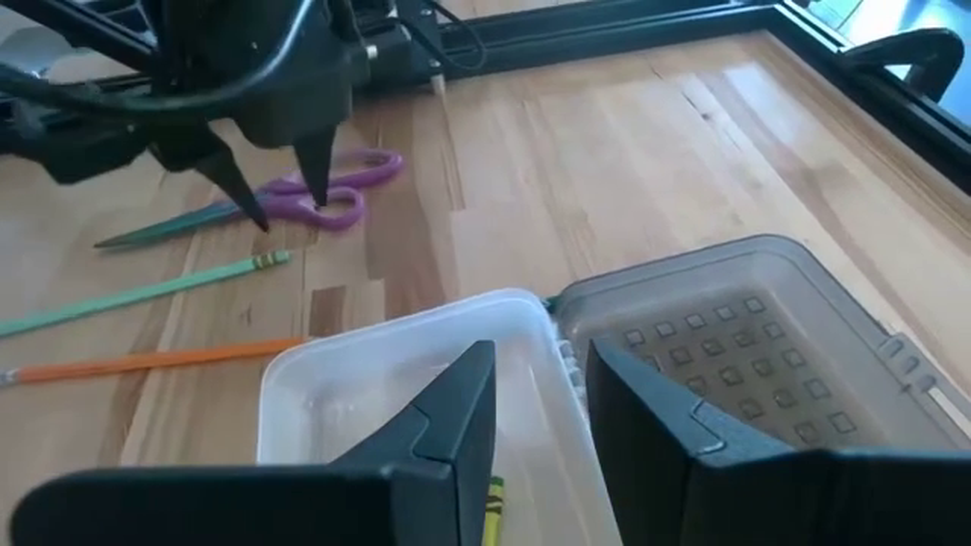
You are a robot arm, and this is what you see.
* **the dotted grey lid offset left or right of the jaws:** right 11.5cm
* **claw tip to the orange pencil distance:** 31.1cm
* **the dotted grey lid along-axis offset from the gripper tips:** 13.7cm
